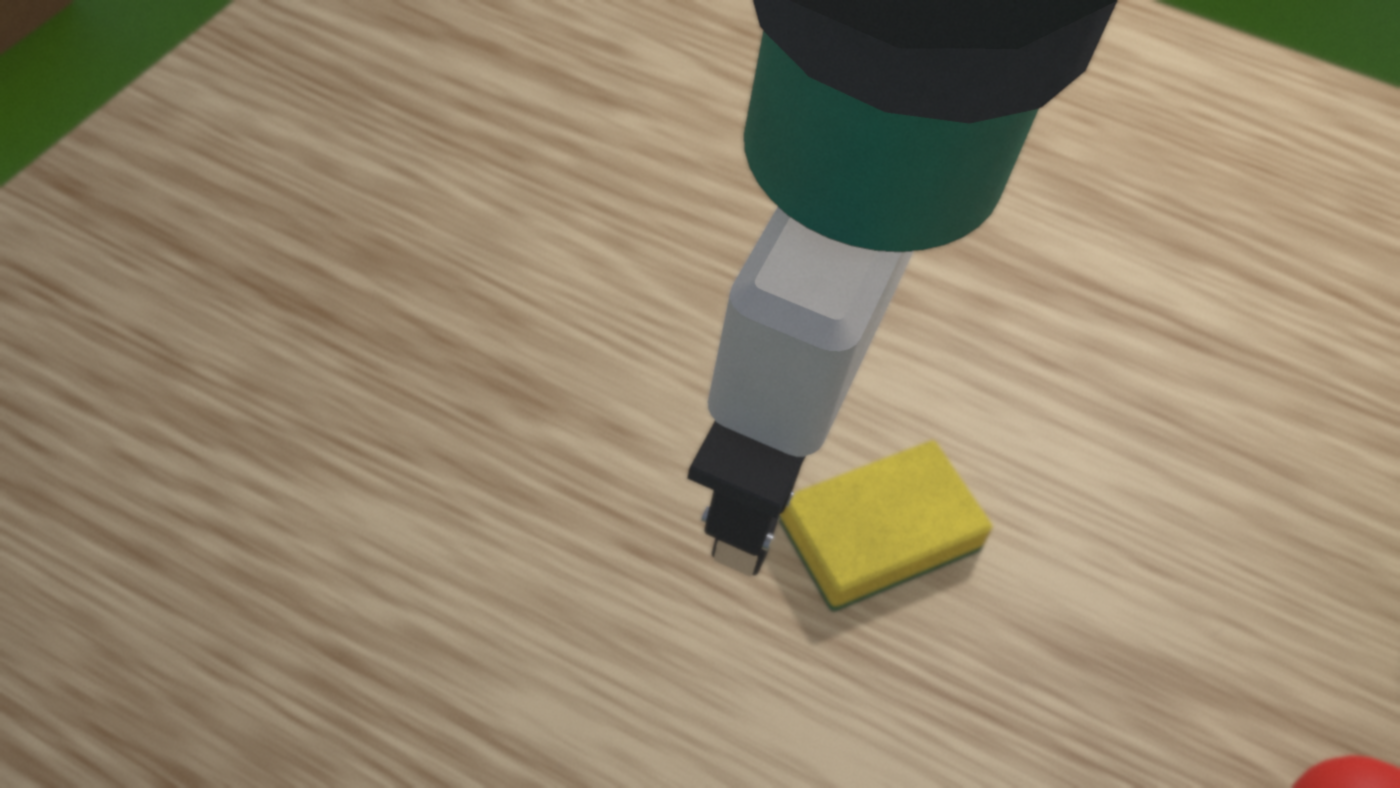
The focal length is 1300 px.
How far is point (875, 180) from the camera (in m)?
0.254
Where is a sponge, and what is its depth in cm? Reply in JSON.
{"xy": [884, 525], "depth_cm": 65.4}
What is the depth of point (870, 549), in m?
0.646
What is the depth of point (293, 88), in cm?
85.3
